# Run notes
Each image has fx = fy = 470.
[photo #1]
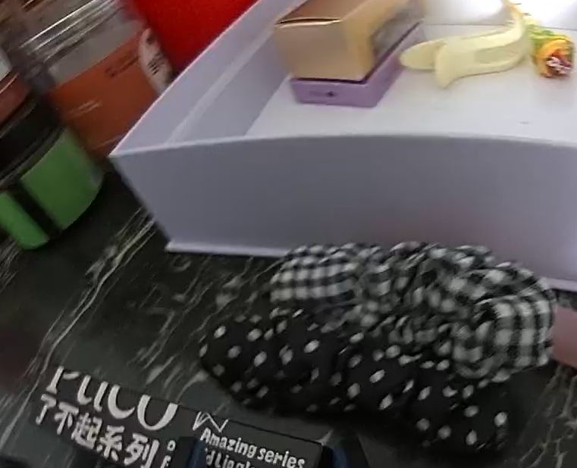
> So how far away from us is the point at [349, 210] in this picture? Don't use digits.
Sixteen centimetres
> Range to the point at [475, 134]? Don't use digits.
Twelve centimetres
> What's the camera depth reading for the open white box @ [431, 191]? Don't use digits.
Thirteen centimetres
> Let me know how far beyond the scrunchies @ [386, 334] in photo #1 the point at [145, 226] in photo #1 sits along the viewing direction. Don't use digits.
Twelve centimetres
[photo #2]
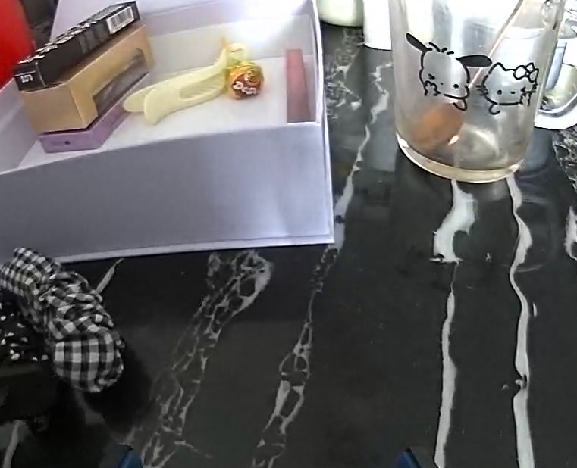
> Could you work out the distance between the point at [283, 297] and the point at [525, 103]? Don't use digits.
Fourteen centimetres
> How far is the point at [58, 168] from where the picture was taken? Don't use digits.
Eighteen centimetres
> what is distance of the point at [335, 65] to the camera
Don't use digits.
Thirty-five centimetres
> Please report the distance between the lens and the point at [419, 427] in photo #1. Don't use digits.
Eleven centimetres
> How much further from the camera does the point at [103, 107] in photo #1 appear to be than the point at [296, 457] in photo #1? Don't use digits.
Fifteen centimetres
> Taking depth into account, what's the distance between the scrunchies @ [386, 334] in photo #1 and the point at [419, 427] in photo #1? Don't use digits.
Three centimetres
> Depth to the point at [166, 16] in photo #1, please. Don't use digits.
Twenty-eight centimetres
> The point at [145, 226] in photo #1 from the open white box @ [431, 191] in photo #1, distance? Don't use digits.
Sixteen centimetres
